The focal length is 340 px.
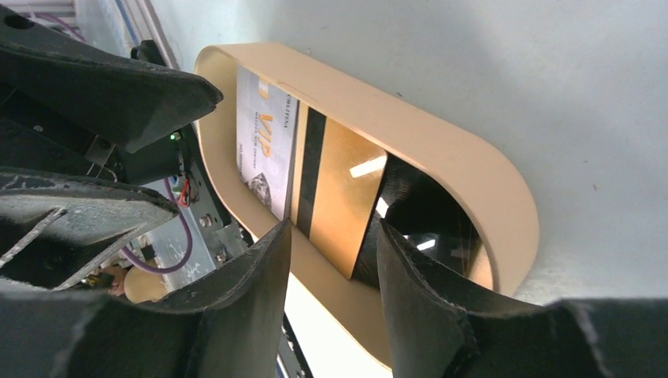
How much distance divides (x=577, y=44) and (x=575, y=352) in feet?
0.324

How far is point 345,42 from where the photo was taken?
0.159m

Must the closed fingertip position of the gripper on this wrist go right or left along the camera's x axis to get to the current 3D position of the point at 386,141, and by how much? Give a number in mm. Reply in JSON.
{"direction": "right", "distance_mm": 17}

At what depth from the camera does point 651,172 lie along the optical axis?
9.5cm

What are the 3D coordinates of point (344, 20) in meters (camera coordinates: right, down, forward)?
(0.003, -0.077, 0.155)

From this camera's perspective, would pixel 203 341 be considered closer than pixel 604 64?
Yes

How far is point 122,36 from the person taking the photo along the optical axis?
395 mm

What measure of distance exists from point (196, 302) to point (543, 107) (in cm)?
11.4

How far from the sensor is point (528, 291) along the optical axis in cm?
13.4

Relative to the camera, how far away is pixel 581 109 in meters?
0.102

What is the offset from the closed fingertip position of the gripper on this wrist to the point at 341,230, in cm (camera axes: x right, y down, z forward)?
(0.4, 0.4, 2.1)

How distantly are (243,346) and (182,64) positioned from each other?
300 mm

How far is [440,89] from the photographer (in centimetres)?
13.3

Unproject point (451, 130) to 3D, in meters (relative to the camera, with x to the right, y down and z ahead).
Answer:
(0.041, -0.021, 0.121)

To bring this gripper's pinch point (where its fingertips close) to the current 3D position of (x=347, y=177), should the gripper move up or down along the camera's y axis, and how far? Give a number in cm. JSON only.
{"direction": "up", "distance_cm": 2.2}

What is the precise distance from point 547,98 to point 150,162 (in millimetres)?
319

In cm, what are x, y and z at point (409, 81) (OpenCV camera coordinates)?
(3.0, -4.5, 14.2)

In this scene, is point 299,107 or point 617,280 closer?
point 617,280

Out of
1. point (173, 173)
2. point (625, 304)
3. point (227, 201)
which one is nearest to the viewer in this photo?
point (625, 304)

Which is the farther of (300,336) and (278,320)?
(300,336)

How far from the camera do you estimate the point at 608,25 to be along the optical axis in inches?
3.59

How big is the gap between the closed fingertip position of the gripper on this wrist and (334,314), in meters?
0.047

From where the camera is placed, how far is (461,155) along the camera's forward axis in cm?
10.8

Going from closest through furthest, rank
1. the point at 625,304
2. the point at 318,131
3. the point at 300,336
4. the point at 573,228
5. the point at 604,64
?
the point at 625,304 → the point at 604,64 → the point at 573,228 → the point at 318,131 → the point at 300,336

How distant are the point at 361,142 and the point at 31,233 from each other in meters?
0.123

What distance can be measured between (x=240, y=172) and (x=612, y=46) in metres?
0.195

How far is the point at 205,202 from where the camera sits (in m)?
0.354
